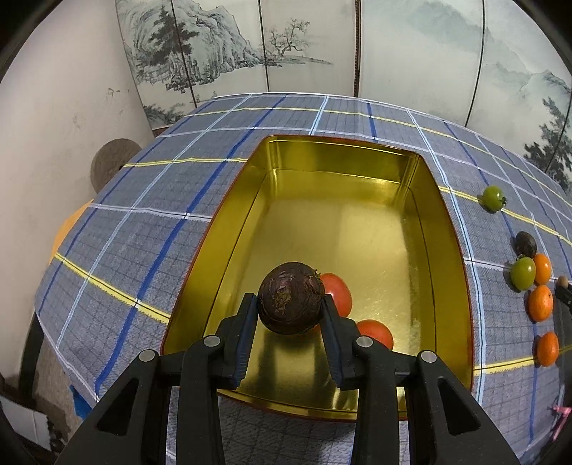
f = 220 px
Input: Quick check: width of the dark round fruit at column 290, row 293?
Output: Approximately 3.4 cm.
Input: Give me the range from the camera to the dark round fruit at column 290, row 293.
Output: Approximately 10.7 cm.
